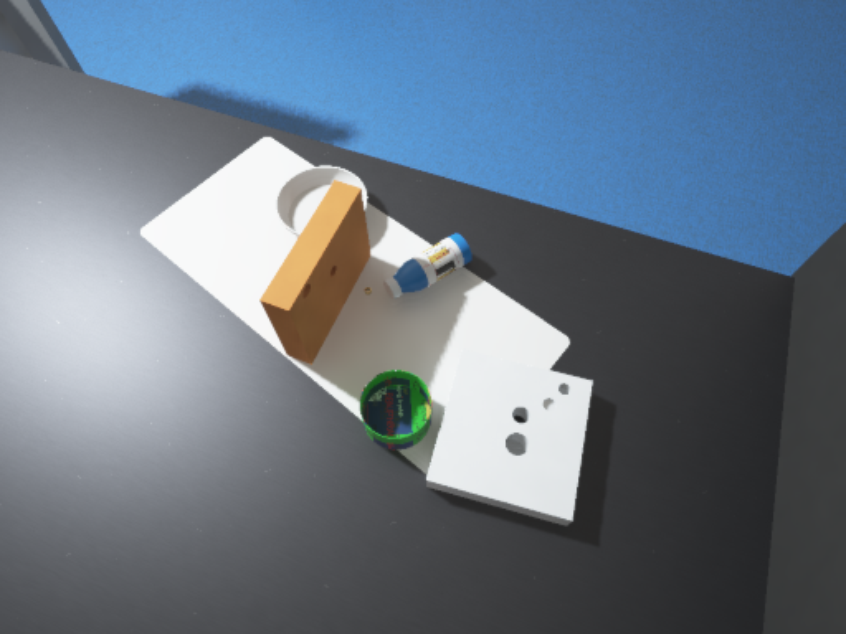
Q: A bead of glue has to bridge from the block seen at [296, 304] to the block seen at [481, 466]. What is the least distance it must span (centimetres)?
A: 18.8
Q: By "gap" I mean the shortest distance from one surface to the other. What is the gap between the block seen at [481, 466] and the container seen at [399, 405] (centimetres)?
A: 1.5
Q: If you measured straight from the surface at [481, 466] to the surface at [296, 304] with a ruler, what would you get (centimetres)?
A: 29.3
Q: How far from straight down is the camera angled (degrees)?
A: 29
